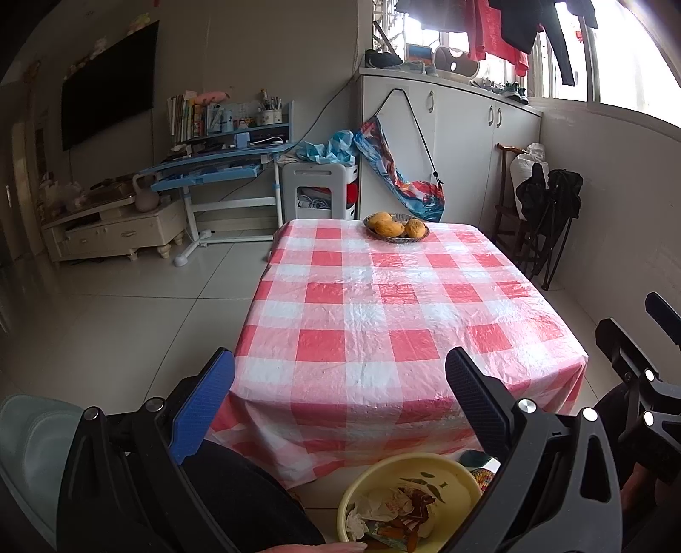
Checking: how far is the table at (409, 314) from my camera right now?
35.3 centimeters.

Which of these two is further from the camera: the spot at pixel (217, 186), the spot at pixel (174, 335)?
The spot at pixel (217, 186).

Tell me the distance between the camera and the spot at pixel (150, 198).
118.8 centimeters.

